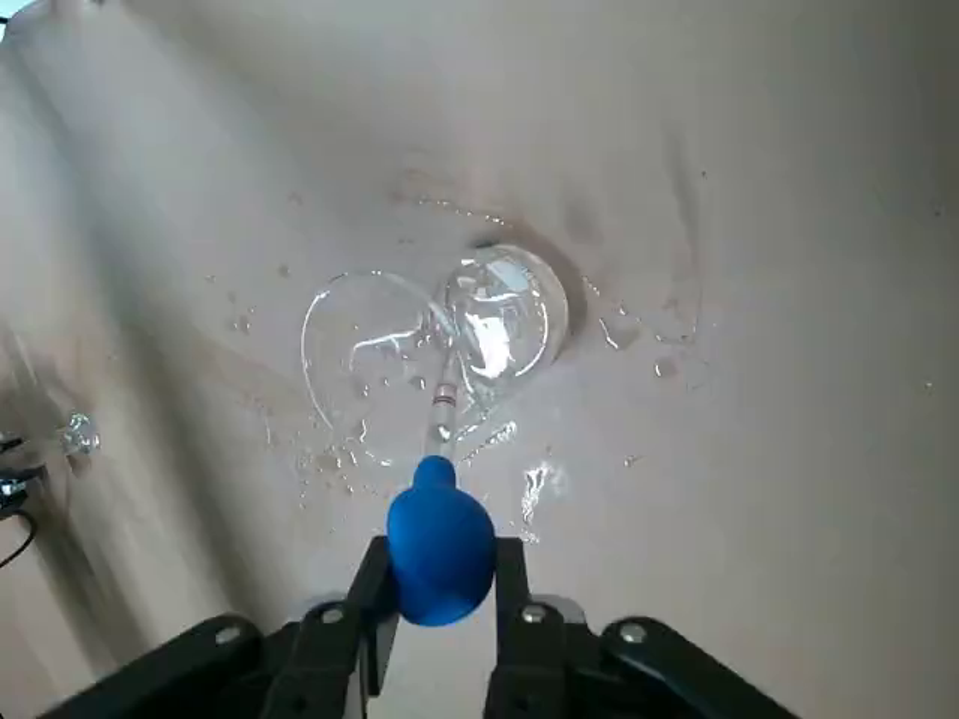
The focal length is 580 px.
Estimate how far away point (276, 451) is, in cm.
50.1
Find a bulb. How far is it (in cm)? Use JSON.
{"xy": [441, 547], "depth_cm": 13.5}
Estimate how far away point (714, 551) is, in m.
0.330
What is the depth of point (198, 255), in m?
0.480
